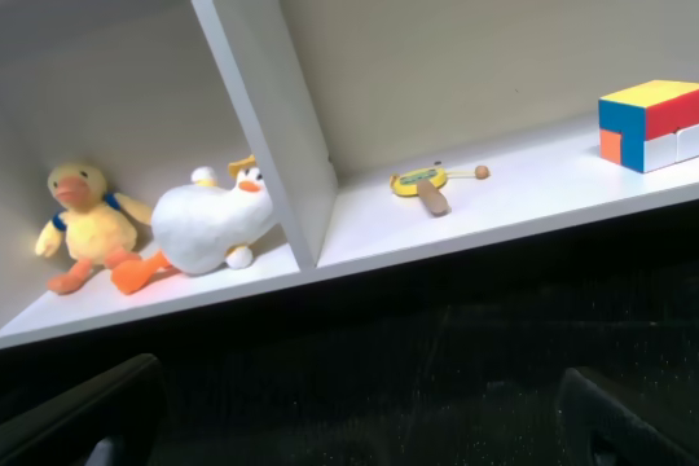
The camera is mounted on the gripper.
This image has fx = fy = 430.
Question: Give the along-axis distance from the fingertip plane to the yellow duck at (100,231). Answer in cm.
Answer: 30.1

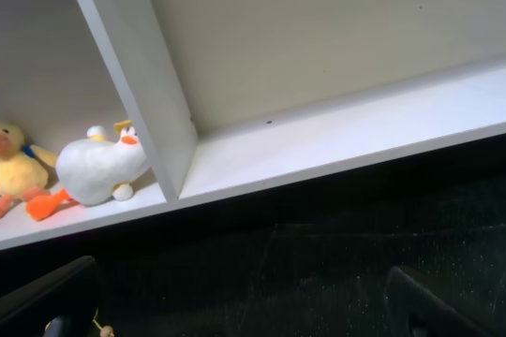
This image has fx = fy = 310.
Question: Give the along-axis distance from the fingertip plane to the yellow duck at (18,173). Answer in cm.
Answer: 28.2

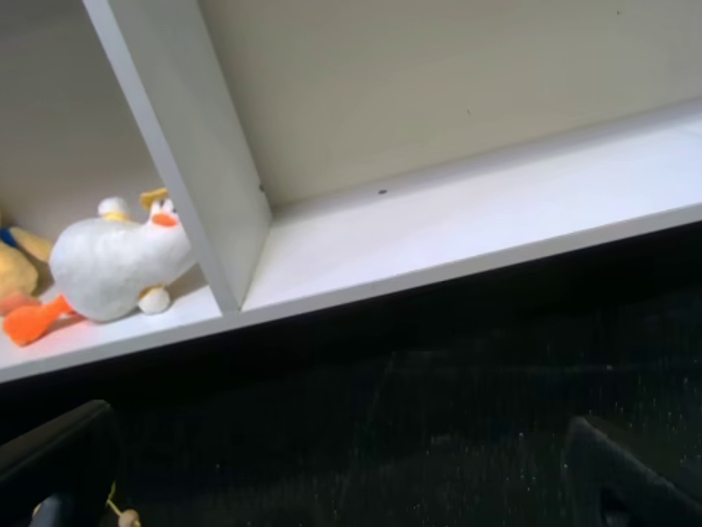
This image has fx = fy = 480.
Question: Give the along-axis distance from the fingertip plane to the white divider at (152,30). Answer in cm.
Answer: 25.1

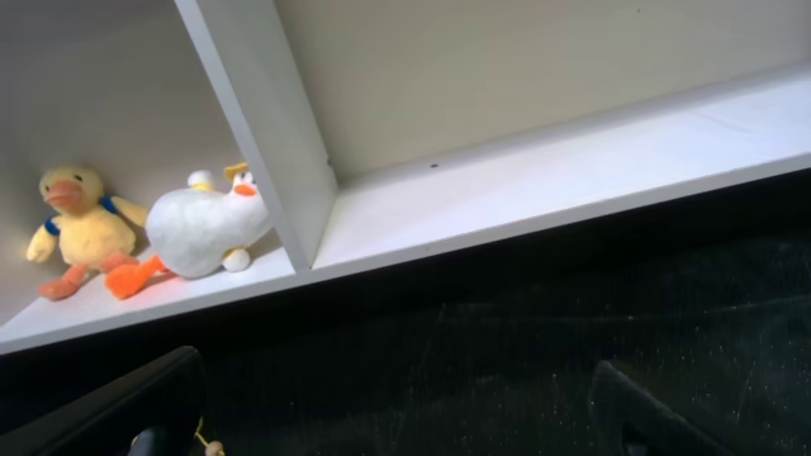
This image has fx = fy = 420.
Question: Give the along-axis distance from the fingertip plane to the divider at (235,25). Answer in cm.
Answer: 25.0

